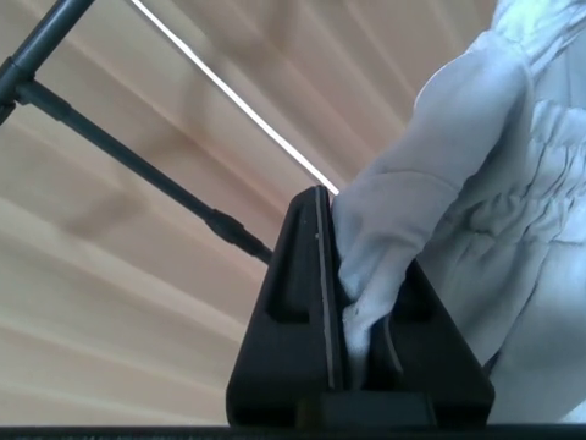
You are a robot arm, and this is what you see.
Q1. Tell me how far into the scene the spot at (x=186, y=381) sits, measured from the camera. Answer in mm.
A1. 1128

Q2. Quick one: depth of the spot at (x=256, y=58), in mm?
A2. 725

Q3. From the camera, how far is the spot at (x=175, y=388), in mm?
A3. 1128

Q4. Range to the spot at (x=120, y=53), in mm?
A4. 662

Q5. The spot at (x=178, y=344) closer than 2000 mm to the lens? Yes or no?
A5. Yes.

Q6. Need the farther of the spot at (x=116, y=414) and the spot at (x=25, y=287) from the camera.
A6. spot at (x=116, y=414)

